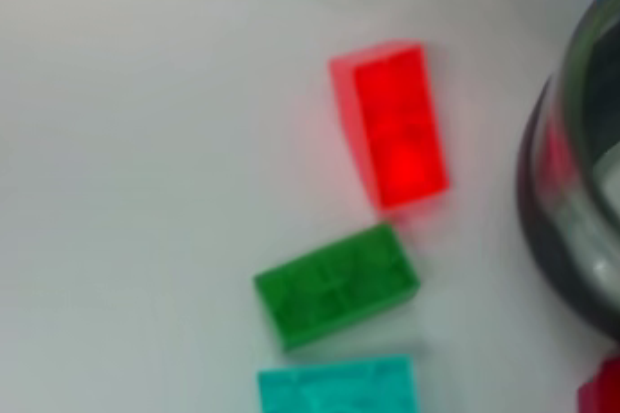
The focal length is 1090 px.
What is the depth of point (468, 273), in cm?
24.4
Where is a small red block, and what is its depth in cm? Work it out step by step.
Position in the image: (381, 83)
Edge pixels: (373, 48), (411, 202)
Size in pixels = √((411 − 373)² + (202 − 48)²) = 159 px
True size ≈ 3.8 cm
Distance = focal length × true size / size in pixels = 1090 × 3.8 / 159 = 26.1 cm
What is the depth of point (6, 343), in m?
0.238
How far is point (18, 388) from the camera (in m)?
0.236
